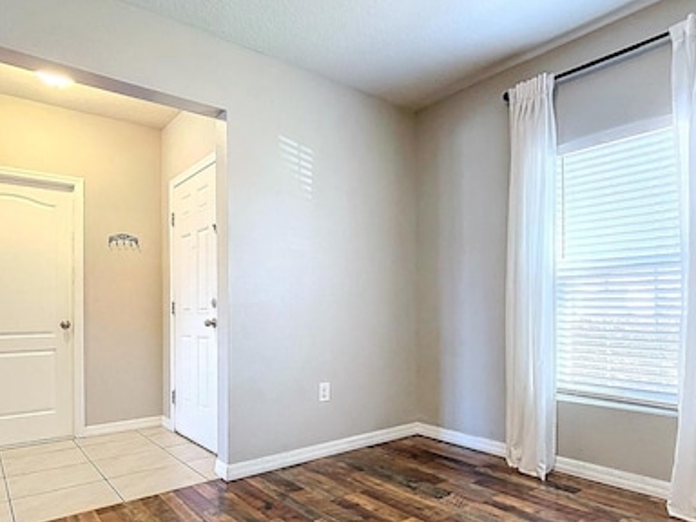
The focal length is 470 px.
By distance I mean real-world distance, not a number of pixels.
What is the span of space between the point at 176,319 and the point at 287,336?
144cm

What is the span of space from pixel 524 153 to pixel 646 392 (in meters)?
1.59

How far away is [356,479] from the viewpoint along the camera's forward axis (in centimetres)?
273

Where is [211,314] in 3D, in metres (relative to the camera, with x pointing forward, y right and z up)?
(3.55, -0.99, -0.42)

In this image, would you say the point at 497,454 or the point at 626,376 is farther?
the point at 497,454

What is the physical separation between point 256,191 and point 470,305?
1702 millimetres

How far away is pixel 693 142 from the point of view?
217 centimetres

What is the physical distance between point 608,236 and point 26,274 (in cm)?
423

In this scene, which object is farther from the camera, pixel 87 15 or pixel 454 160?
pixel 454 160

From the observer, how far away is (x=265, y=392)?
3041 mm

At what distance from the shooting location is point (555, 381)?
271cm

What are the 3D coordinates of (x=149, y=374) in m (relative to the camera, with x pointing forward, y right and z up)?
(4.36, -1.77, -1.05)

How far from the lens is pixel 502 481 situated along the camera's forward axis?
8.49 feet

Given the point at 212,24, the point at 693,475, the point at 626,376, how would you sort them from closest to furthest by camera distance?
the point at 693,475, the point at 626,376, the point at 212,24

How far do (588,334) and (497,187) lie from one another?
3.91 ft

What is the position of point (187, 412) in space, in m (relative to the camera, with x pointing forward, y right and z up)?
(3.83, -1.27, -1.25)

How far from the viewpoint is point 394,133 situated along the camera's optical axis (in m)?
3.91

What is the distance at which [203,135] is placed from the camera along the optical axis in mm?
3887

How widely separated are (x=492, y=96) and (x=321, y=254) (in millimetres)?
1653

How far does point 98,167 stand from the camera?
170 inches

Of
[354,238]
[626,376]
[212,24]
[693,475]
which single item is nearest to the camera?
[693,475]

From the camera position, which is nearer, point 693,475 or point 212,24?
point 693,475

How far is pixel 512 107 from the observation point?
3078 millimetres
